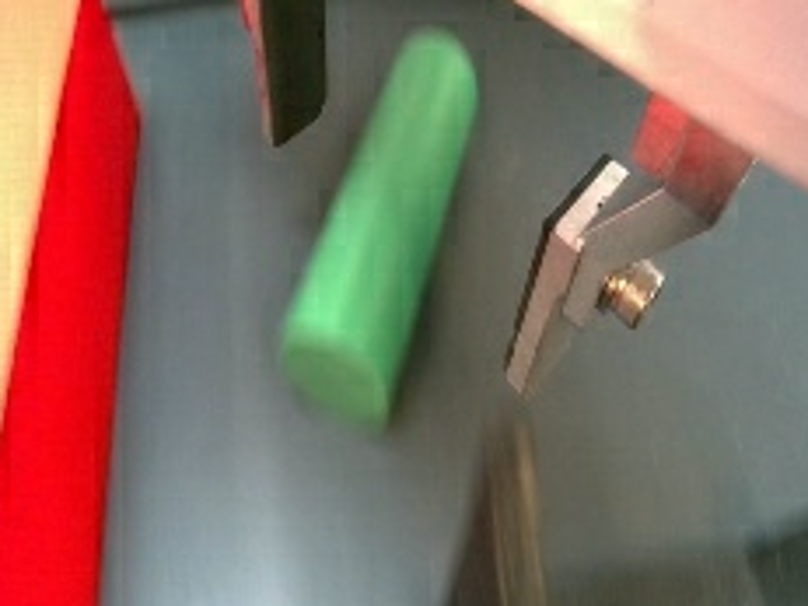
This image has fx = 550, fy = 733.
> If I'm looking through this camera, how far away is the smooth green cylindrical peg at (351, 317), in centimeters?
The smooth green cylindrical peg at (351, 317) sits about 13.9 centimeters away.
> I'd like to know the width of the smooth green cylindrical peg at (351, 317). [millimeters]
My estimate is 31 millimeters.
